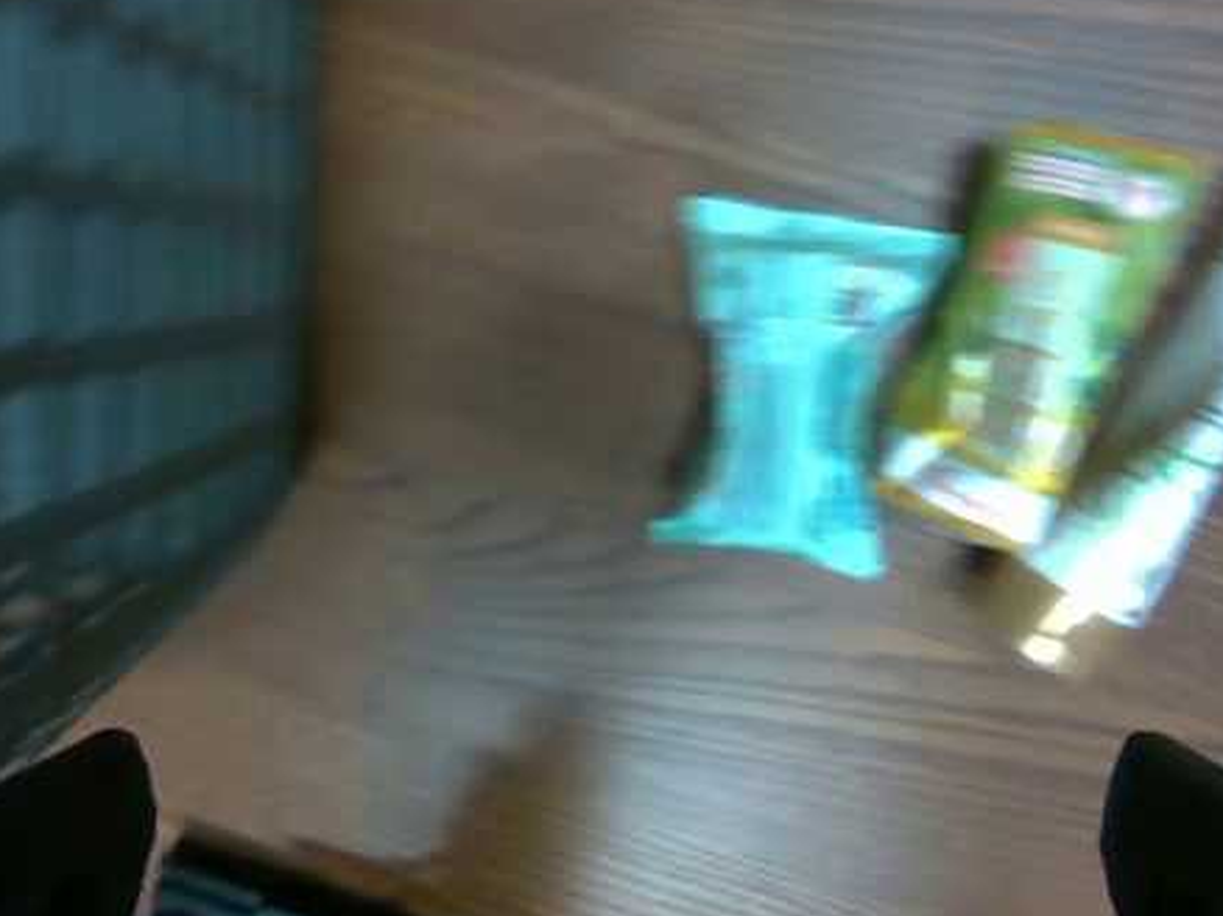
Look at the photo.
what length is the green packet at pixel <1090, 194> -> around 13.0 cm
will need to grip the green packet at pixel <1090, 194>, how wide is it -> around 5.5 cm
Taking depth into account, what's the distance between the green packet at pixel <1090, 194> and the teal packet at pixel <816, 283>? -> around 8.7 cm
